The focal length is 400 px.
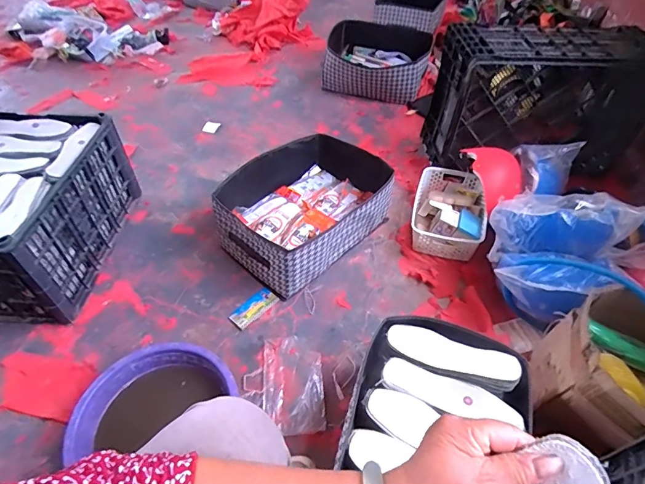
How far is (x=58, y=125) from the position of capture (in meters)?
1.087

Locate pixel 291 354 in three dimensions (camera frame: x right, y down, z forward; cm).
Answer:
(-7.1, 25.6, 91.4)

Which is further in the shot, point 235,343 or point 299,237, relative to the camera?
point 299,237

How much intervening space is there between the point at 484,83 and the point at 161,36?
169.3 cm

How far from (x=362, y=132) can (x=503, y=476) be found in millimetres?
1431

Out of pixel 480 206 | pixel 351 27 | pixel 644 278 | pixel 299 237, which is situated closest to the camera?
pixel 644 278

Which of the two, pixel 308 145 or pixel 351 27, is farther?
pixel 351 27

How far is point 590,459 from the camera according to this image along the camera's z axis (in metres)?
0.256

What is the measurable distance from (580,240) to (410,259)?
40.3cm

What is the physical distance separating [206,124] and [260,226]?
2.219 ft

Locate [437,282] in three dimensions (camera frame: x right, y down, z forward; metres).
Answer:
(0.306, 0.107, 1.072)

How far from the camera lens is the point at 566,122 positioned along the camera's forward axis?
1251 mm

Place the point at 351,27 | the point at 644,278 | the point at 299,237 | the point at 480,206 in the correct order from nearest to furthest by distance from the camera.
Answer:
the point at 644,278 < the point at 299,237 < the point at 480,206 < the point at 351,27

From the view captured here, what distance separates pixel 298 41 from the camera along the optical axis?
6.760 ft

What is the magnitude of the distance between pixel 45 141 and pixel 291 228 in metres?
0.672

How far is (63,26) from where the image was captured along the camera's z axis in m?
2.009

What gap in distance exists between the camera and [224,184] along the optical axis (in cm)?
107.1

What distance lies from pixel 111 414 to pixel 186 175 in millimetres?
782

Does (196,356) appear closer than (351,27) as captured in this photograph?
Yes

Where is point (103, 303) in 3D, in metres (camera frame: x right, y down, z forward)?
(-0.555, 0.155, 1.022)

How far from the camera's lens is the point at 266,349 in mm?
920

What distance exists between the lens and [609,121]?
50.77 inches

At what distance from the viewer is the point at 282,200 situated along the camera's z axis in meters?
1.176
